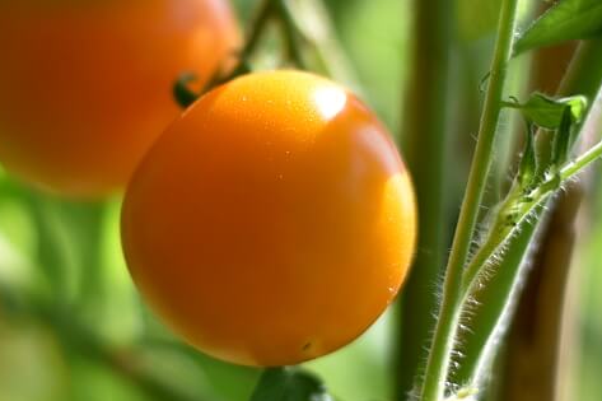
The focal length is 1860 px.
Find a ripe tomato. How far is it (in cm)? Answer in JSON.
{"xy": [271, 219], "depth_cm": 28.1}
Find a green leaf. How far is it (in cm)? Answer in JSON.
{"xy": [581, 14], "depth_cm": 27.4}
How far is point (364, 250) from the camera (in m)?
0.284
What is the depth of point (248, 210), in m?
0.281
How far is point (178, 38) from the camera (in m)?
0.345
